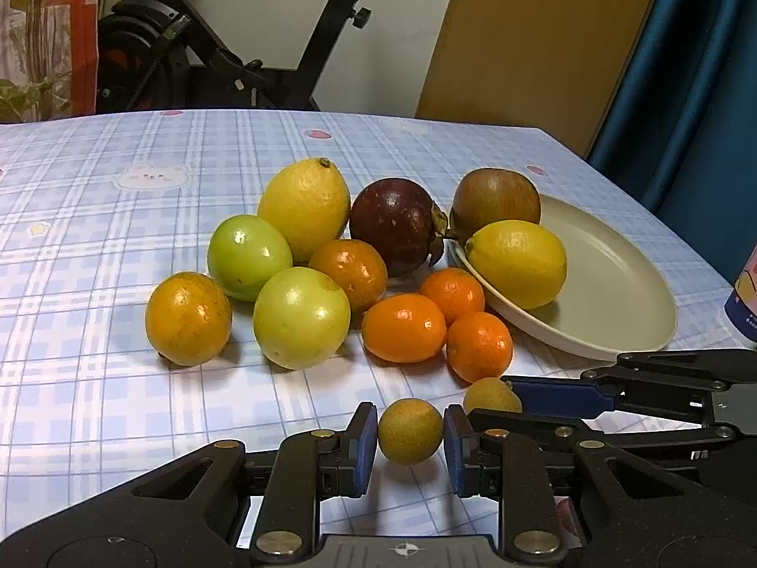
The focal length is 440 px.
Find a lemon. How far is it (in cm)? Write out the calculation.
Location: (518, 256)
Opposite edges: (486, 225), (558, 293)
Apparent span = √((558 - 486)² + (293 - 225)²) = 99 px
Real span ≈ 6.0 cm
Distance from the camera = focal length × real span / apparent span = 440 × 6.0 / 99 = 26.7 cm
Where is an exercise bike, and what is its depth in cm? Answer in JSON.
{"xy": [147, 37], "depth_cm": 80.8}
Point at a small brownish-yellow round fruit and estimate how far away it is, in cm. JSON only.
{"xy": [186, 312], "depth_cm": 16.8}
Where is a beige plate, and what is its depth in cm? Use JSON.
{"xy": [615, 303], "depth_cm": 31.6}
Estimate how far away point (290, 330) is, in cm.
18.3
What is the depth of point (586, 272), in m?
0.34
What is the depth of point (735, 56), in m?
0.41
